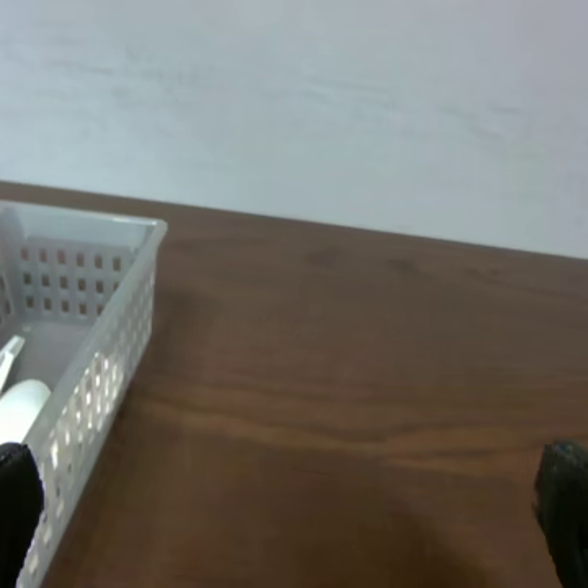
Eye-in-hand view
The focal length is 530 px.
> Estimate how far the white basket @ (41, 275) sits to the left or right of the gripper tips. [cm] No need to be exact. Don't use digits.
left: seventeen centimetres
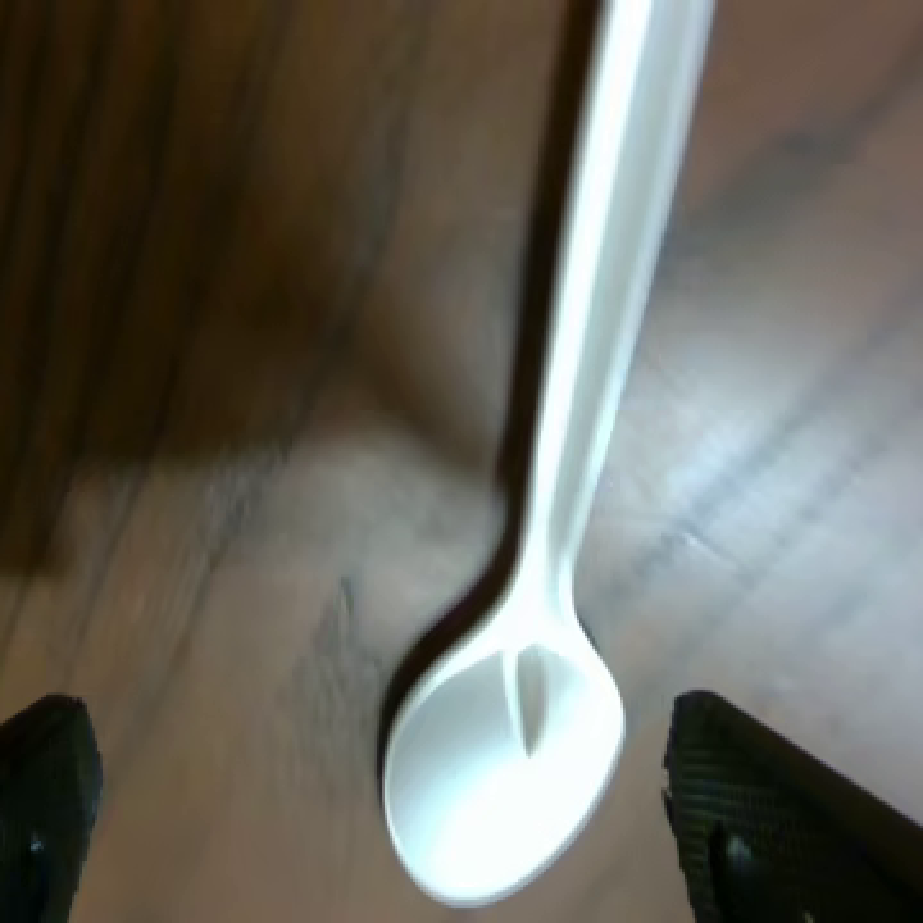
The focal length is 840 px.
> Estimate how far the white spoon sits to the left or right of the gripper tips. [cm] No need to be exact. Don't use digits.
right: two centimetres
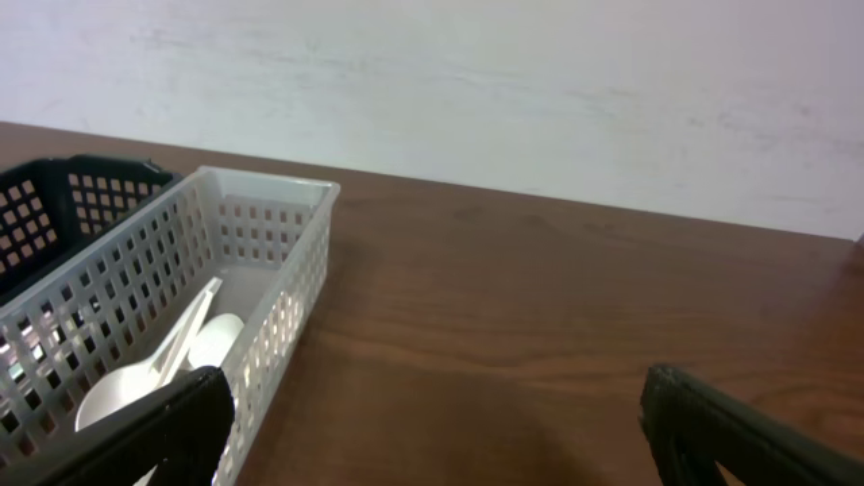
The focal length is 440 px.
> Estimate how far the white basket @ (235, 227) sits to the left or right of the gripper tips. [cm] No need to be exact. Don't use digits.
left: seventeen centimetres
